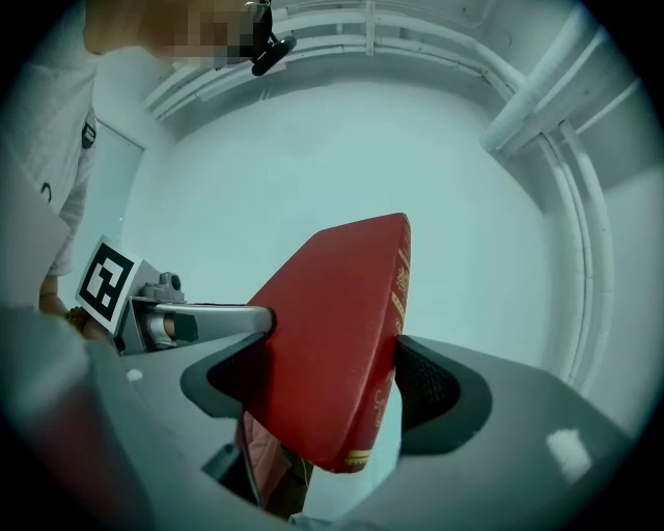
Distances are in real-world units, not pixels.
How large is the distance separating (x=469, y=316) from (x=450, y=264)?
0.941 feet

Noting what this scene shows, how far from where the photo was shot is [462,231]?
637 mm

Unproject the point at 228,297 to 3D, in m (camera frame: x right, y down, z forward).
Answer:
(-0.559, 0.192, 0.756)

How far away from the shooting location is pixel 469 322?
60.0 centimetres

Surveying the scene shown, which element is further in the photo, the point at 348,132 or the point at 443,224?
the point at 348,132

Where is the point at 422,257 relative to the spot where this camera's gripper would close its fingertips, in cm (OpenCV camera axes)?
(42.8, -7.3, 55.0)

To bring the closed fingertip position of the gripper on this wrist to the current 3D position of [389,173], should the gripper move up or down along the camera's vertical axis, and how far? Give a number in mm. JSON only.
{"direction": "up", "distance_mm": 499}

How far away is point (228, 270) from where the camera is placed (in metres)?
0.767

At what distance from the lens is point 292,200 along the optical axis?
0.750 m

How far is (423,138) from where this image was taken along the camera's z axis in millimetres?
688

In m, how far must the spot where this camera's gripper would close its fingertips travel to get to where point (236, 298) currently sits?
0.828

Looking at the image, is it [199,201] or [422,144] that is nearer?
[422,144]

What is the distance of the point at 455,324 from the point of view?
61.1cm

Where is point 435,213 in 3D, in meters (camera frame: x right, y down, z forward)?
(0.507, -0.238, 0.661)

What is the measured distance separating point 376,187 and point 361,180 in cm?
7.8

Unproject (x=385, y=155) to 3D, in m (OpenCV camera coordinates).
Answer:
(0.288, -0.567, 0.709)

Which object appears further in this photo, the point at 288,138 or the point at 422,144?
the point at 288,138

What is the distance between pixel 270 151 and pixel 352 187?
558 mm

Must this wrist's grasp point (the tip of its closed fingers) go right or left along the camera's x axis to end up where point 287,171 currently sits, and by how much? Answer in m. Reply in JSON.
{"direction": "left", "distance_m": 0.227}

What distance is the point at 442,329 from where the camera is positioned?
24.39 inches

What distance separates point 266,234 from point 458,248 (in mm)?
957

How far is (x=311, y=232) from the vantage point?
727mm

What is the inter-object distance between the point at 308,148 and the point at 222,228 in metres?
0.671

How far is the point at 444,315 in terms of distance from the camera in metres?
0.623

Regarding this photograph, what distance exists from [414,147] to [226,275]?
4.126ft
